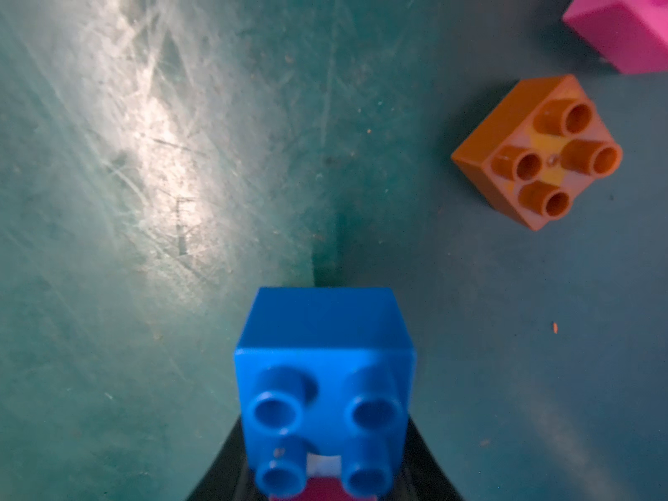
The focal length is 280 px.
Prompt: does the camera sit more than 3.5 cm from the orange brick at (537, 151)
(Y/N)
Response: Y.

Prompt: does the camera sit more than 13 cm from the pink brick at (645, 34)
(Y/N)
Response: N.

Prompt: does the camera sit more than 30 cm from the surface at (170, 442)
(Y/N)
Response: N.

